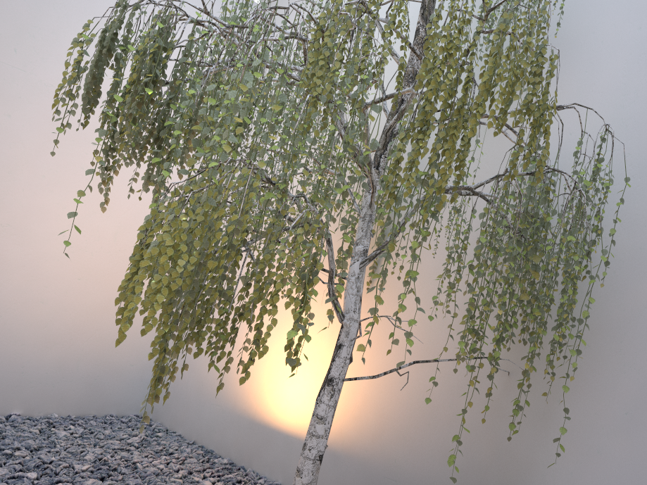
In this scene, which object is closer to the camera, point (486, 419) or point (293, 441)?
point (486, 419)

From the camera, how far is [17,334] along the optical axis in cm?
423

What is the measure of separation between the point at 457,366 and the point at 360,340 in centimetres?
69

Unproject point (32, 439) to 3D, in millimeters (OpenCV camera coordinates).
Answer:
(-1550, 1106, 3769)

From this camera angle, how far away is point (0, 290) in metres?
4.15

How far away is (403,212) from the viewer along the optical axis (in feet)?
11.1

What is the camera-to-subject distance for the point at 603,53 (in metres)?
2.67

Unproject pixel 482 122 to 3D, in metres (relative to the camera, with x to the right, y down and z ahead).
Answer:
(0.69, -0.54, 2.63)

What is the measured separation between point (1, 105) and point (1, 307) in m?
1.18

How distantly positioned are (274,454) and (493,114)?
2702mm

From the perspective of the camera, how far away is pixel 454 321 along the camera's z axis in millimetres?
2920

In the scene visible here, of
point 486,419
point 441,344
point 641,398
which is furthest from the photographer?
point 441,344

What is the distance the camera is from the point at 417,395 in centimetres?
297

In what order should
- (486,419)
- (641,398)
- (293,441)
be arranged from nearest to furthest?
(641,398) → (486,419) → (293,441)

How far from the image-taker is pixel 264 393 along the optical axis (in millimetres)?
3845

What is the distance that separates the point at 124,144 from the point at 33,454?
207 centimetres

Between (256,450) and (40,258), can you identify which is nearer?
(256,450)

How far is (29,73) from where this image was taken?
416 cm

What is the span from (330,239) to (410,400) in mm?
1084

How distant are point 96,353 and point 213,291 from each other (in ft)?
9.61

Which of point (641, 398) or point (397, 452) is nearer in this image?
point (641, 398)

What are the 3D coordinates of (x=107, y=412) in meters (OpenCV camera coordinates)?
(-1.44, 1.19, 4.60)

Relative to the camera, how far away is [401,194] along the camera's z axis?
7.63ft
